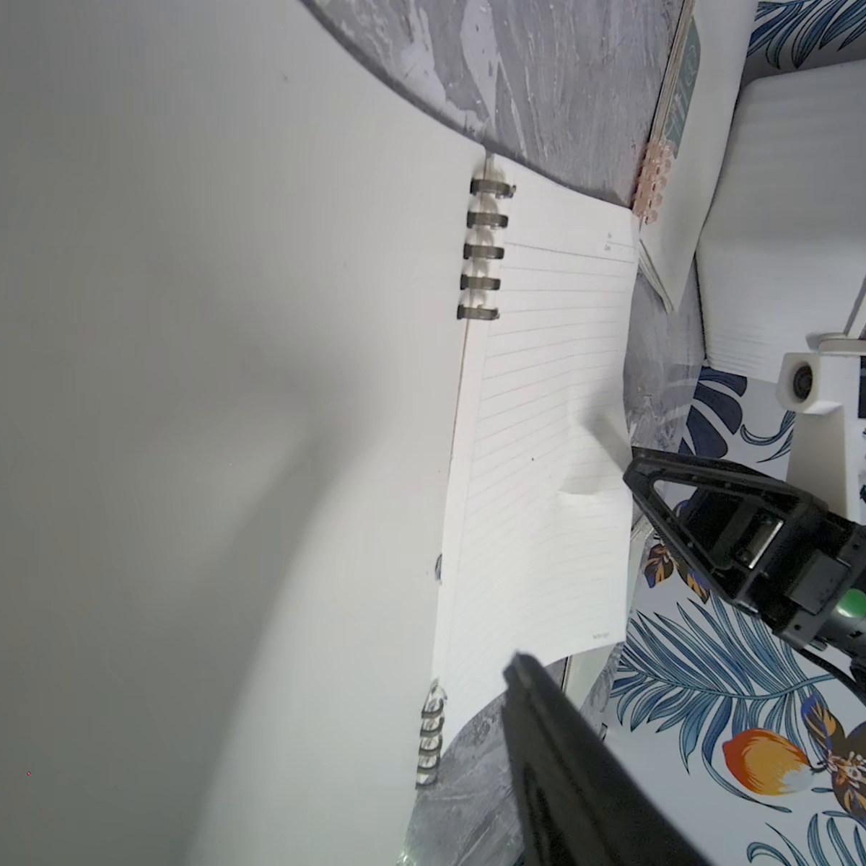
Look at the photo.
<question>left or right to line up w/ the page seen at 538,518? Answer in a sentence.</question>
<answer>The page seen at 538,518 is positioned to the gripper's right.</answer>
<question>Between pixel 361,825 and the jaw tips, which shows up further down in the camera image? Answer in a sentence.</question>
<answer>In the camera image, pixel 361,825 appears further down.</answer>
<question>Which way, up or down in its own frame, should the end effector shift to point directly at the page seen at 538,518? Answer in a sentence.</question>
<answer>In the gripper's own frame, the vertical direction toward the page seen at 538,518 is down.</answer>
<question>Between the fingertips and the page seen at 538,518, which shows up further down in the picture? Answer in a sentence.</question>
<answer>In the picture, the fingertips appear further down.</answer>
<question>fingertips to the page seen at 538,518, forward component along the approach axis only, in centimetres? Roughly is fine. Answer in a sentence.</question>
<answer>The approach depth from the fingertips to the page seen at 538,518 is about 16 cm.</answer>
